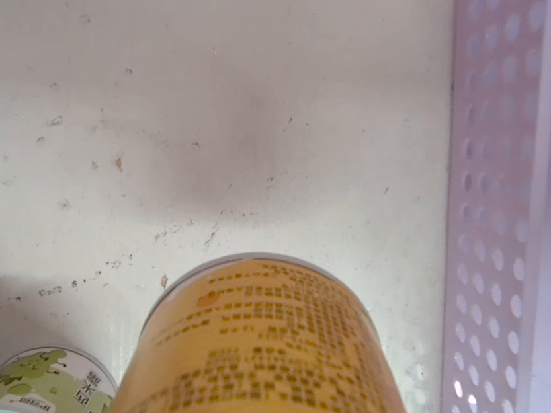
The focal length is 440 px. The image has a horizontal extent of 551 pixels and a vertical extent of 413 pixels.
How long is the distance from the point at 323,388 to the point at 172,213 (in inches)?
6.75

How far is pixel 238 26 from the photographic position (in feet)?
0.740

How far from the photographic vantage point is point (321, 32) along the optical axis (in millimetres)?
230

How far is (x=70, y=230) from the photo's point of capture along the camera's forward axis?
22.5cm

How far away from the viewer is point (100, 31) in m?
0.218

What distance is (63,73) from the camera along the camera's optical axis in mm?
218

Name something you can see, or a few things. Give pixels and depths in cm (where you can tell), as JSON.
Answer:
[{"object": "small cylindrical orange-labelled tin", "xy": [256, 357], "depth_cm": 7.6}, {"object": "shallow rectangular lilac plastic basket", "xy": [490, 207]}, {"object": "pale tabletop", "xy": [31, 69], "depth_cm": 21.6}]

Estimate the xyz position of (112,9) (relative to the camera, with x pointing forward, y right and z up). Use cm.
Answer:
(21.8, -7.8, 8.7)

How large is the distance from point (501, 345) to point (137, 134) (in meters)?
0.190

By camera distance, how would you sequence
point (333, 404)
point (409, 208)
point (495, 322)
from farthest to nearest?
point (409, 208) → point (495, 322) → point (333, 404)

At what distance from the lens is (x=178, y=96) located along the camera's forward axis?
8.87 inches

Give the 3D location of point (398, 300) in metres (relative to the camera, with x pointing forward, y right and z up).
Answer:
(0.248, 0.068, -0.050)

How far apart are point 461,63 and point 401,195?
2.58 inches

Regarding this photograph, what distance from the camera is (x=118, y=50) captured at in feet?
0.722

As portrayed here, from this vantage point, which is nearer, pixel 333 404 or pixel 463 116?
pixel 333 404

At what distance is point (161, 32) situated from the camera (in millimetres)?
222

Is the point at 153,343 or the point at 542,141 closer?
the point at 153,343

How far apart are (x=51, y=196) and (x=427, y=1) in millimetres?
210
